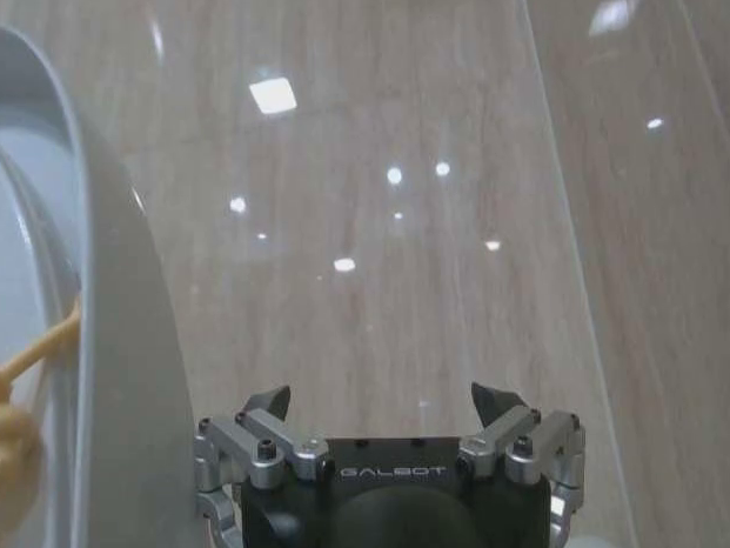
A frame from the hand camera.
1. What is the depth value of the point at <521, 39> (inches)? Tell me briefly.
It's 23.8 inches away.
2. Estimate depth: the point at <600, 255>. [inches] Tell me briefly.
18.0 inches.
3. Estimate depth: the point at <442, 133>. [inches] Tell me briefly.
Estimated at 23.3 inches.
